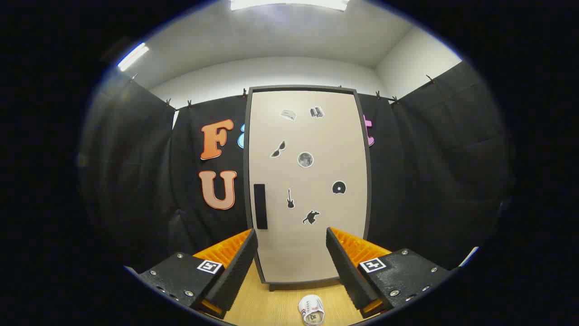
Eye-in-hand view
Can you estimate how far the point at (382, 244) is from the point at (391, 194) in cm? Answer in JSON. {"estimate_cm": 45.6}
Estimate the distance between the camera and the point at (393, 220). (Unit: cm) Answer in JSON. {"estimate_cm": 84.9}
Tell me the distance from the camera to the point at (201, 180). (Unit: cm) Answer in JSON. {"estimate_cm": 86.9}
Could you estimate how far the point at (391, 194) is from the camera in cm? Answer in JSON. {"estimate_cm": 87.0}
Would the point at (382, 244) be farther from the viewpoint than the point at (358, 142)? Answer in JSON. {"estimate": true}
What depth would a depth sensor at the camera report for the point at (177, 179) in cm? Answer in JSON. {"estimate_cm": 84.5}
